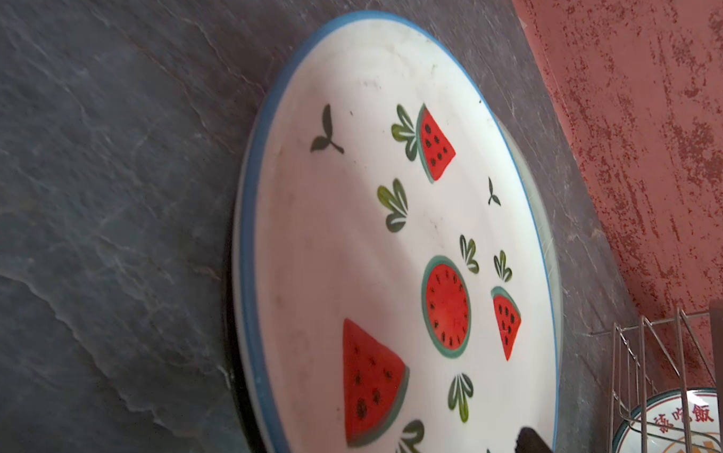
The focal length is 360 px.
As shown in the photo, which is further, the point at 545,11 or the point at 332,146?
the point at 545,11

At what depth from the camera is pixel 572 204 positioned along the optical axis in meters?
0.36

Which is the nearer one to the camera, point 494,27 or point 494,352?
point 494,352

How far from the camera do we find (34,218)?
0.11 m

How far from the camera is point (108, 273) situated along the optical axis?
4.70 inches

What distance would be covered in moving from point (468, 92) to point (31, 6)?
17.4cm

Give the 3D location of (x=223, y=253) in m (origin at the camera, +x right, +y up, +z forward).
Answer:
(-0.050, -0.010, 0.140)

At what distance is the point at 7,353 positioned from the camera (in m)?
0.10

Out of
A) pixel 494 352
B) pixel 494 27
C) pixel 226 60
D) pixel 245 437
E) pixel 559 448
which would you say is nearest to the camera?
pixel 245 437

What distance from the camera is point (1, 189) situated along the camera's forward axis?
0.11m

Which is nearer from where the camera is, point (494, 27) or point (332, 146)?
point (332, 146)

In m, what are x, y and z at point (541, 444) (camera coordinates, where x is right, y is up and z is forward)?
(0.043, -0.048, 0.078)

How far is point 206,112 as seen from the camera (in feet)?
0.48

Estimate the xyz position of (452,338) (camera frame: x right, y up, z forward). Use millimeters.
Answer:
(44, -50, 165)

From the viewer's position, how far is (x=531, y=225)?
22.2 centimetres

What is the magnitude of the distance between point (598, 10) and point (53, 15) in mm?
406

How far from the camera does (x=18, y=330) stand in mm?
106

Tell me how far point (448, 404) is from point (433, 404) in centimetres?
1.0

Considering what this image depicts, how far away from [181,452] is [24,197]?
83 millimetres

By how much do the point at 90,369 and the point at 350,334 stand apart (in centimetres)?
7.5

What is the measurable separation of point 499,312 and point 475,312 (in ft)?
0.07

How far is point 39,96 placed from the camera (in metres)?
0.12

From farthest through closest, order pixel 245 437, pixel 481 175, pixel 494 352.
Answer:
1. pixel 481 175
2. pixel 494 352
3. pixel 245 437
